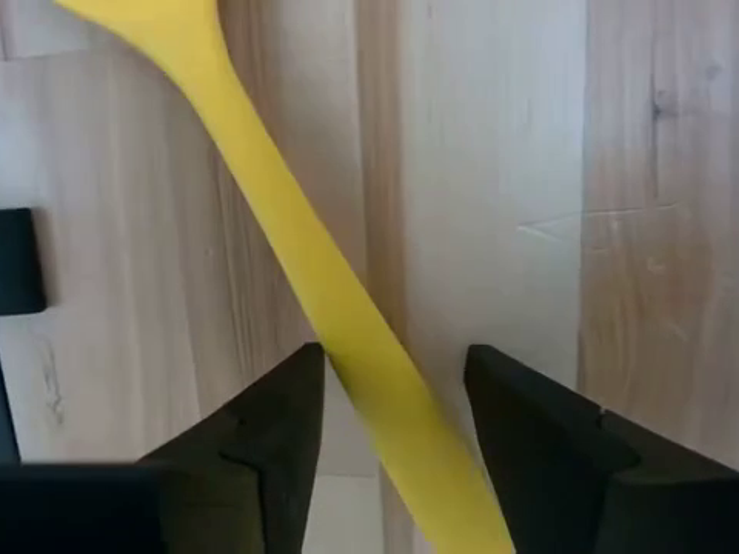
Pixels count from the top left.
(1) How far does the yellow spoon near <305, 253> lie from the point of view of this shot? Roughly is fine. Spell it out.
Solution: ten centimetres
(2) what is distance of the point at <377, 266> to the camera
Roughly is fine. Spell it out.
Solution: ten centimetres
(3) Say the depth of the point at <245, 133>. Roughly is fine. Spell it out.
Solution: nine centimetres
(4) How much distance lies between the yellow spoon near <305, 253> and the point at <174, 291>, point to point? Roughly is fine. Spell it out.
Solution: three centimetres
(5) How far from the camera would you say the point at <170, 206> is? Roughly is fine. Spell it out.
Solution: ten centimetres
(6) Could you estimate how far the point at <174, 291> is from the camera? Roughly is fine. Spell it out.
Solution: eleven centimetres
